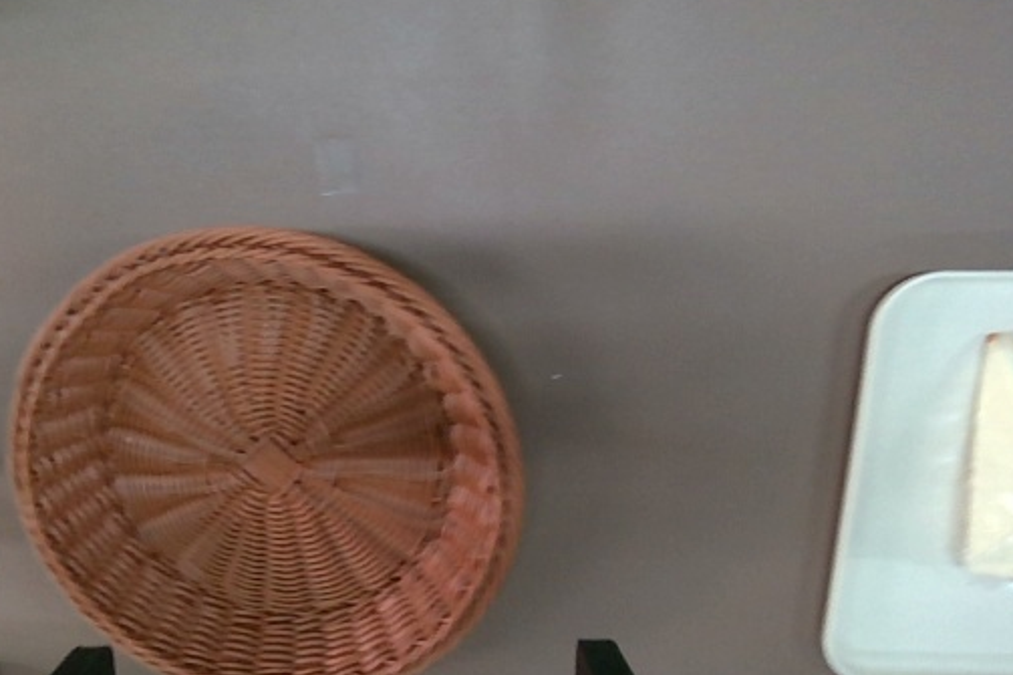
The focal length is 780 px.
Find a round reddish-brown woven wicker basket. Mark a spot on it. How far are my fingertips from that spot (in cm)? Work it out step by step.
Where the fingertips would meet: pixel (340, 618), depth ≈ 16.3 cm
Round reddish-brown woven wicker basket: pixel (268, 468), depth ≈ 48.9 cm
Ahead = object depth - fingertip depth = 48.9 - 16.3 = 32.6 cm
Right of the fingertips ≈ -6.9 cm
Down from the fingertips ≈ 1.0 cm
Distance = √(ahead² + right² + down²) = √(32.6² + (-6.9)² + 1.0²) = 33.3 cm
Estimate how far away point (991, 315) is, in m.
0.431
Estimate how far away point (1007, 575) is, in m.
0.473
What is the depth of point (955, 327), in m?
0.435
